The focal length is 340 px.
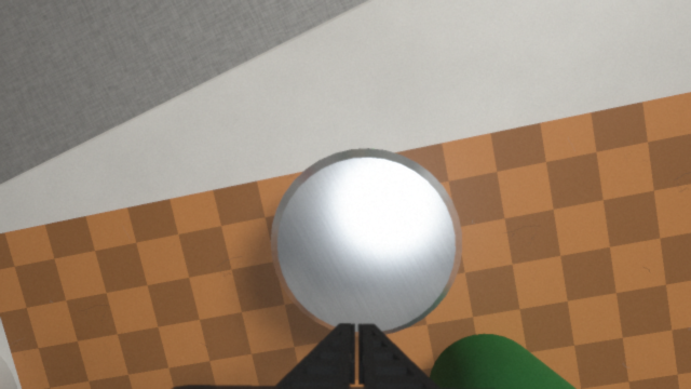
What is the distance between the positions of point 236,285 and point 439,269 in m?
0.111

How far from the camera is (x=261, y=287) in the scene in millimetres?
189

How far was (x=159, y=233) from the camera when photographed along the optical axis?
0.190 meters

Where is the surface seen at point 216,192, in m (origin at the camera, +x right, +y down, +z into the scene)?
(-0.070, -0.001, 0.186)

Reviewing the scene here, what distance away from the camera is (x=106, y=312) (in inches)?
7.71

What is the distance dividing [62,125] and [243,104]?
3.299 feet

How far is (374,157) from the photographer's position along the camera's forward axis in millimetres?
145

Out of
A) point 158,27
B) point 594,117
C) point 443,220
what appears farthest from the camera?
point 158,27

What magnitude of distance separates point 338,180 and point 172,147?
4.01 inches

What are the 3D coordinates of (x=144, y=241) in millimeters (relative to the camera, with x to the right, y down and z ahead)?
(-112, 26, 191)

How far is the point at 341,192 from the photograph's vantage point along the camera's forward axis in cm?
14.7

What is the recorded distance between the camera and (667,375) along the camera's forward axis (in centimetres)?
18.2

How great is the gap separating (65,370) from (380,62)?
25.0 centimetres

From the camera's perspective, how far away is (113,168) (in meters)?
0.190

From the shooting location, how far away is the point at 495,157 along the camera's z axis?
0.577 ft

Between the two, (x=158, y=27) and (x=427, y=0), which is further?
(x=158, y=27)

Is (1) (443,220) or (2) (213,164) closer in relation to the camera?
(1) (443,220)

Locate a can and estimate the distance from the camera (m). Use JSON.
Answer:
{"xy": [366, 241], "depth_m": 0.148}
